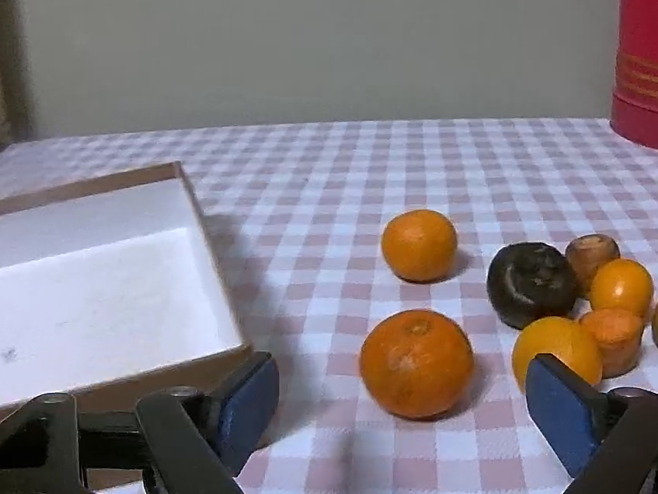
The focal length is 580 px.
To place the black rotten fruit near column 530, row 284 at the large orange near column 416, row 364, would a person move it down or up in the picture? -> down
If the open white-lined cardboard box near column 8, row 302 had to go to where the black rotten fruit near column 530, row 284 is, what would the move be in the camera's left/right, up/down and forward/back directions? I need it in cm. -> 28.2 to the right, 1.8 up, 2.3 back
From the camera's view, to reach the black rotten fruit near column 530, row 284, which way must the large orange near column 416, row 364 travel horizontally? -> right
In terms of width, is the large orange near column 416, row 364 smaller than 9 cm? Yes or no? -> Yes
